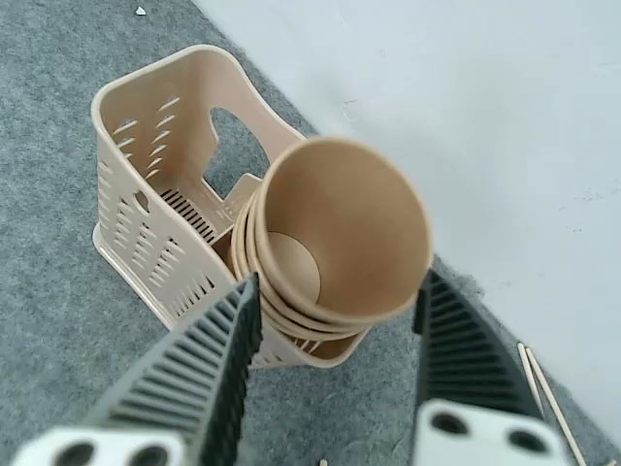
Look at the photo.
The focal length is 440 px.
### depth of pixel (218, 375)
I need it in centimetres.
9.3

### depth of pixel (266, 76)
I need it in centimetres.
43.3

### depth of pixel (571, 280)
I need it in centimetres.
37.1

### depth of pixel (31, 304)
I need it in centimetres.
28.5

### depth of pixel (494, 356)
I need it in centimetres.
9.5

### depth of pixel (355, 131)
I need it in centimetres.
41.0

